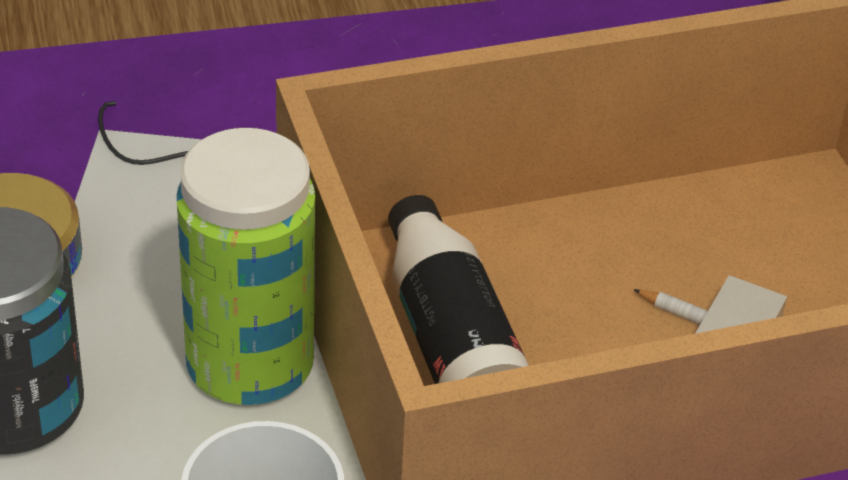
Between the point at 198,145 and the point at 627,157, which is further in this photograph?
the point at 627,157

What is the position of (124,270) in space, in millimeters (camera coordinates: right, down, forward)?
(-178, 18, 1192)

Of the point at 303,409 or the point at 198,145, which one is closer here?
the point at 198,145

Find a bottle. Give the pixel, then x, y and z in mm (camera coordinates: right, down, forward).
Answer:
(448, 296), at (14, 31, 1113)

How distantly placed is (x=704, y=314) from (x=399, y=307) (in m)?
0.178

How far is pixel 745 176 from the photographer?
1273 millimetres

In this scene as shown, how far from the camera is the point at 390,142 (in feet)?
3.868

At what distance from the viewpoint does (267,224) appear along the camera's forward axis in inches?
40.37

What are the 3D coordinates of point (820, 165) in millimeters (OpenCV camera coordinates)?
(253, -48, 1284)

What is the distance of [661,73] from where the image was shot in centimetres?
120.6

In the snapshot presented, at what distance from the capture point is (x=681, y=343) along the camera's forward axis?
3.283 feet

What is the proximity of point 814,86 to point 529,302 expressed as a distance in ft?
0.770

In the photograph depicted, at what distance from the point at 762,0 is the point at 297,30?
329mm

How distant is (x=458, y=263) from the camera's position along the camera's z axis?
1131 mm

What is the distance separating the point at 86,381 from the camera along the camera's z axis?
1.127 meters

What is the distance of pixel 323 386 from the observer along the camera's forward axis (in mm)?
1132

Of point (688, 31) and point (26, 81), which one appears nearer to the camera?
point (688, 31)

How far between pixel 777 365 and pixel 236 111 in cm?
43.8
